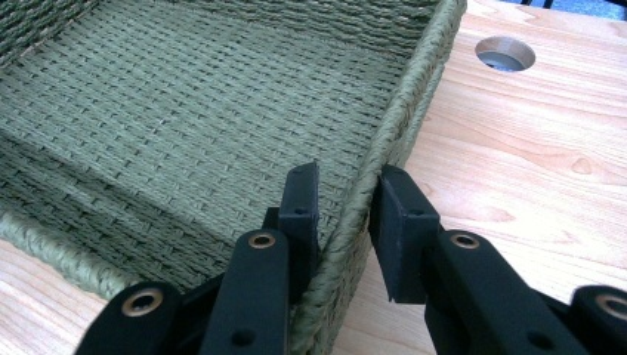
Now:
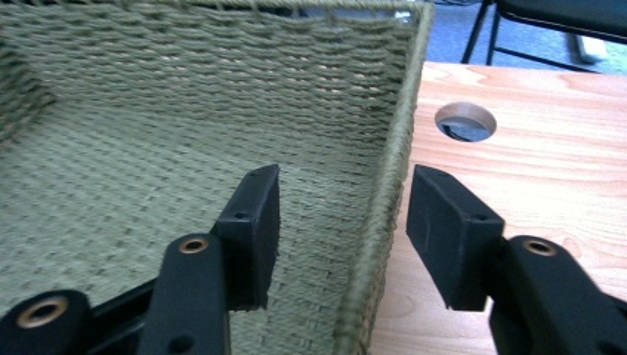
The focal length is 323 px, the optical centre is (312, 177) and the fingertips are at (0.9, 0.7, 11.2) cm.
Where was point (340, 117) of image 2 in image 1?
[386, 30]
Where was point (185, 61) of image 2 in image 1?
out of view
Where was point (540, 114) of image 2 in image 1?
[582, 55]
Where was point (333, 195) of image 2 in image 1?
[369, 98]
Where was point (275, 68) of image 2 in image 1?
out of view
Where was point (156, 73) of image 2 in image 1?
out of view
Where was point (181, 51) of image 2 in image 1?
out of view
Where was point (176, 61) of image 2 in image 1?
out of view
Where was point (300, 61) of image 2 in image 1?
out of view
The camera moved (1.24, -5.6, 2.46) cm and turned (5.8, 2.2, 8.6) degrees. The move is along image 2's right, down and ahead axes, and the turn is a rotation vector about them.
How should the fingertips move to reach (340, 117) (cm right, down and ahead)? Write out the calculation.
Match in image 1: (386, 30)
Lens distortion: small
With the camera's turn undone = (386, 30) rotated by (-5.8, -2.2, -8.6) degrees = (351, 61)
Shift in y = 61 - 117 = -56 px
Pixels from centre = 61 - 177 = -116 px
Depth = (focal length * move down - pixels from centre * move ahead) / shift = (323 * (-5.6) - (-116) * 2.46) / (-56) = (-1808.8 - (-285.36)) / (-56) = -1523.44 / (-56) = 27.2 cm
Right of the camera = (x - centre x) * depth / focal length = (340 - 312) * 27.2 / 323 = 2.4 cm
Down from the camera = (y - centre y) * depth / focal length = (117 - 177) * 27.2 / 323 = -5.1 cm
Offset = (right, down, depth) - fingertips = (2.4, -5.1, 27.2) - (0.9, 0.7, 11.2) = (1.5, -5.8, 16.0) cm
Between the fingers? no
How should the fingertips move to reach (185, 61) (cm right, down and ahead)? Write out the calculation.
Match in image 1: out of view, so can't triangulate
Estimated depth ≈ 26.9 cm
Right of the camera = (x - centre x) * depth / focal length = (185 - 312) * 26.9 / 323 = -10.6 cm
Down from the camera = (y - centre y) * depth / focal length = (61 - 177) * 26.9 / 323 = -9.7 cm
Offset = (right, down, depth) - fingertips = (-10.6, -9.7, 26.9) - (0.9, 0.7, 11.2) = (-11.5, -10.4, 15.7) cm
Between the fingers? no
